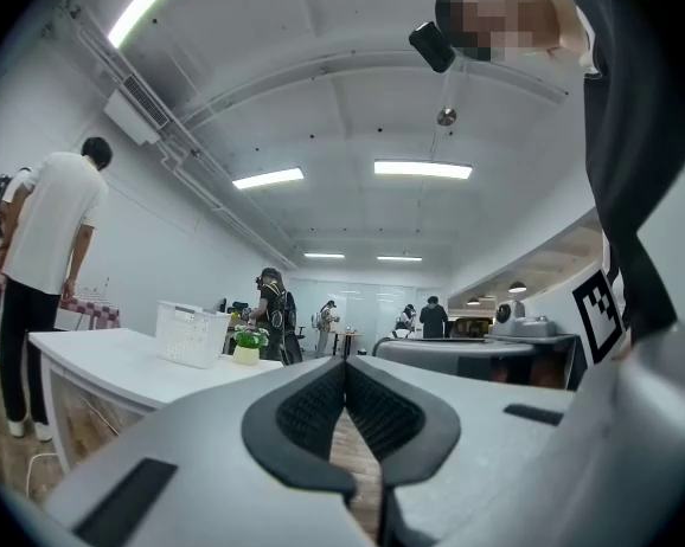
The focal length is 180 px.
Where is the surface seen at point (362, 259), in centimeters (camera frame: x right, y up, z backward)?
(63.2, 44.3, -575.1)

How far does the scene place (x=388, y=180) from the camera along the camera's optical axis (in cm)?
308.3

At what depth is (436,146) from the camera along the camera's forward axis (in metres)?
2.180

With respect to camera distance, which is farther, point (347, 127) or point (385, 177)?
point (385, 177)

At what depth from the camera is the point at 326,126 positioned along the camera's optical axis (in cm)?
211.9

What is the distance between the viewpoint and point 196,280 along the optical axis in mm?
2944

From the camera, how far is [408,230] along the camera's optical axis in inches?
185.93

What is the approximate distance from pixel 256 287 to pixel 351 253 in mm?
3095

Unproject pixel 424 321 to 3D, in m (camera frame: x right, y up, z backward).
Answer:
(1.430, -0.841, -2.900)

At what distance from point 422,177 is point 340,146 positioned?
1.548 metres

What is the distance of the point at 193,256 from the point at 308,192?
266.5 cm

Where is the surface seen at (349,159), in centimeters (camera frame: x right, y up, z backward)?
(10.4, 191.6, -269.1)

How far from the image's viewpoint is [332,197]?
3.743 meters

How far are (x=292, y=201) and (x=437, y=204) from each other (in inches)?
130.95

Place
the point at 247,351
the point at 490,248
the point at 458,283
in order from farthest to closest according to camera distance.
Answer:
the point at 458,283
the point at 490,248
the point at 247,351

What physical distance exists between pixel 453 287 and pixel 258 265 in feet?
18.766

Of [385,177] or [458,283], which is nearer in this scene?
[385,177]

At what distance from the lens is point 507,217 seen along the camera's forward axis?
2.564m

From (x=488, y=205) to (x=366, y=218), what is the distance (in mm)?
2910

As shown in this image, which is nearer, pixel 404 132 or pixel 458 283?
pixel 404 132

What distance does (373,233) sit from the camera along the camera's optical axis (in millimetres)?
5072

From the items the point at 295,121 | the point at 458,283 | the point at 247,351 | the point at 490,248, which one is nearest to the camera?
the point at 247,351

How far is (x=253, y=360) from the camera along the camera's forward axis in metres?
0.750
